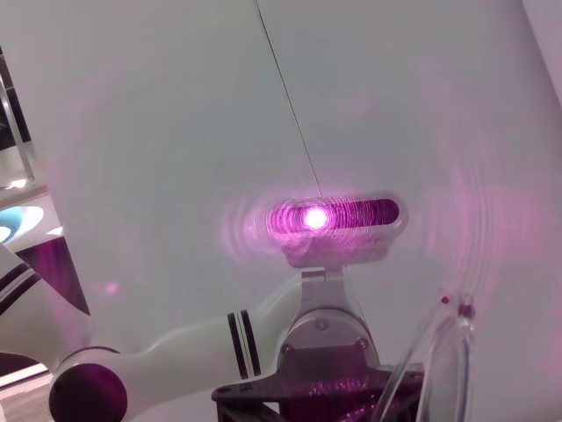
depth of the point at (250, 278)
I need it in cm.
77.5 cm.
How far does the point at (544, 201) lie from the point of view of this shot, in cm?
75.1 cm.
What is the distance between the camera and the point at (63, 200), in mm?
802 mm.
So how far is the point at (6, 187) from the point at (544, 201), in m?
4.687 m.
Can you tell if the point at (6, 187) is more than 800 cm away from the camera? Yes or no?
No.
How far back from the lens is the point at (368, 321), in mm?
764 mm.
